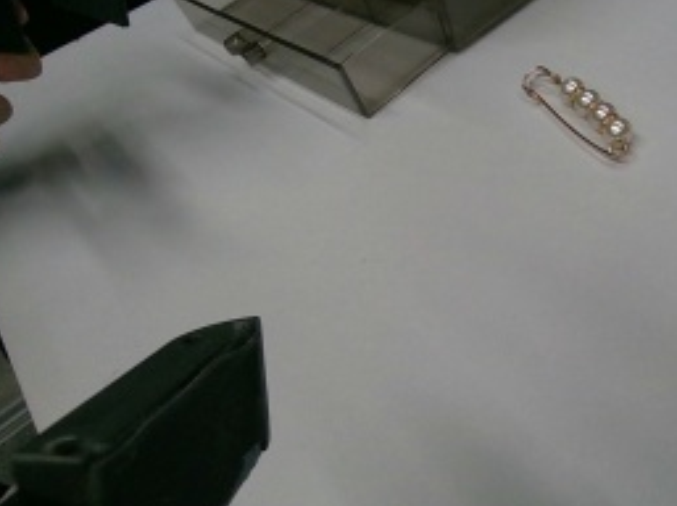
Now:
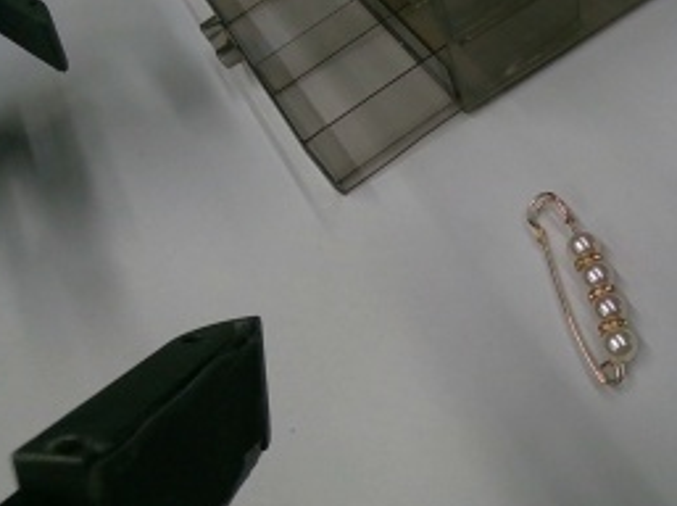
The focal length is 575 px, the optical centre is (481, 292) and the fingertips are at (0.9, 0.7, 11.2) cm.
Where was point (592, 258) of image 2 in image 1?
[583, 89]
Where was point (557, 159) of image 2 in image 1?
[537, 57]
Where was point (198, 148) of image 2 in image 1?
[236, 122]
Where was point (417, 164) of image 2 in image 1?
[424, 89]
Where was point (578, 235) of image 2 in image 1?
[567, 81]
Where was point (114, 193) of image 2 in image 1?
[165, 166]
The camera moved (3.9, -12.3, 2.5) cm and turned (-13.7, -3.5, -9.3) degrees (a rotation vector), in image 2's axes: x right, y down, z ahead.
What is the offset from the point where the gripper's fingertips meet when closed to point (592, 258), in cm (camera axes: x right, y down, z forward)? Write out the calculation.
Same point in image 1: (583, 89)
Lens distortion: small
Without the rotation = (583, 89) rotated by (13.7, 3.5, 9.3) degrees = (683, -61)
Shift in y = -61 − 258 = -319 px
Pixels from centre = -61 − 292 = -353 px
Depth = (focal length × move down − pixels from centre × move ahead) / shift = (575 × (-12.3) − (-353) × 2.5) / (-319) = (-7072.5 − (-882.5)) / (-319) = -6190 / (-319) = 19.4 cm
Right of the camera = (x − centre x) × depth / focal length = (592 − 481) × 19.4 / 575 = 3.7 cm
Down from the camera = (y − centre y) × depth / focal length = (258 − 292) × 19.4 / 575 = -1.1 cm
From the fingertips = (right, down, depth) − fingertips = (3.7, -1.1, 19.4) − (0.9, 0.7, 11.2) = (2.8, -1.8, 8.2) cm
Between the fingers? no
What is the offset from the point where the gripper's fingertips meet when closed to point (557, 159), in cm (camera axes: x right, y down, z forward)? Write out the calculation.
Same point in image 1: (537, 57)
Lens distortion: small
Without the rotation = (537, 57) rotated by (13.7, 3.5, 9.3) degrees = (639, -110)
Shift in y = -110 − 159 = -269 px
Pixels from centre = -110 − 292 = -402 px
Depth = (focal length × move down − pixels from centre × move ahead) / shift = (575 × (-12.3) − (-402) × 2.5) / (-269) = (-7072.5 − (-1005)) / (-269) = -6067.5 / (-269) = 22.6 cm
Right of the camera = (x − centre x) × depth / focal length = (557 − 481) × 22.6 / 575 = 3.0 cm
Down from the camera = (y − centre y) × depth / focal length = (159 − 292) × 22.6 / 575 = -5.2 cm
From the fingertips = (right, down, depth) − fingertips = (3.0, -5.2, 22.6) − (0.9, 0.7, 11.2) = (2.1, -5.9, 11.4) cm
Between the fingers? no
